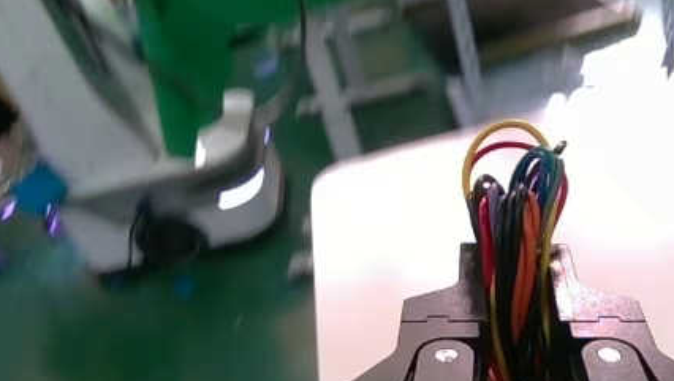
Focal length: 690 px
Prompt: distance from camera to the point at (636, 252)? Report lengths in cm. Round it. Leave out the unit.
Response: 68

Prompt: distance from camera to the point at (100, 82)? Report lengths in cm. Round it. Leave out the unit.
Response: 194

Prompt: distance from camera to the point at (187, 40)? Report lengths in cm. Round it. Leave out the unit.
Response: 158

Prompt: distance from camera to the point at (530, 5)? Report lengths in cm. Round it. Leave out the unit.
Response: 186

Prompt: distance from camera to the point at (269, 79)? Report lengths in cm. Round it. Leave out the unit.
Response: 342

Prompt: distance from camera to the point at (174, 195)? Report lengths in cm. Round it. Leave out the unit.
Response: 215

